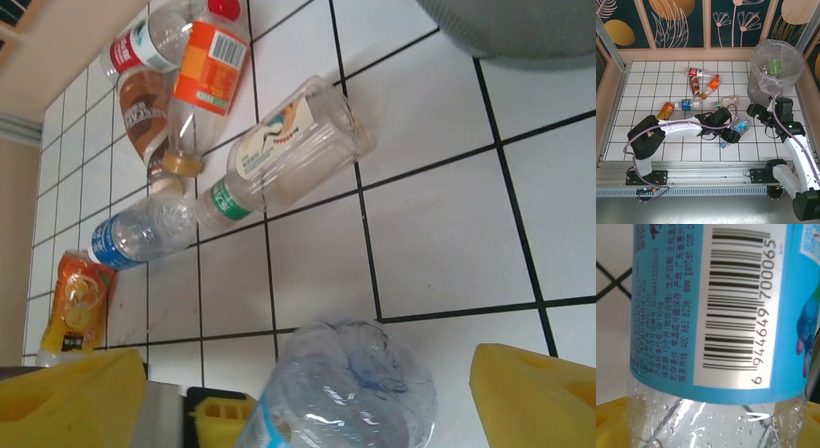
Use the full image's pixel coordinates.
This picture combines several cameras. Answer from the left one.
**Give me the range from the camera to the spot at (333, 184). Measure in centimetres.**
Close to 30.8 cm.

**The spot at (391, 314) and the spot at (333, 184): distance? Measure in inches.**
Estimated: 4.5 in.

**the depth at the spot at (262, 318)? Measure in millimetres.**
Roughly 332 mm from the viewpoint.

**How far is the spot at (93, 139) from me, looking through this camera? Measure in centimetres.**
Around 61.5 cm.

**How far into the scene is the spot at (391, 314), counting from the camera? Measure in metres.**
The depth is 0.259 m.

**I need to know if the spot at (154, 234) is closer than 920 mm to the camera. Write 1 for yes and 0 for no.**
1

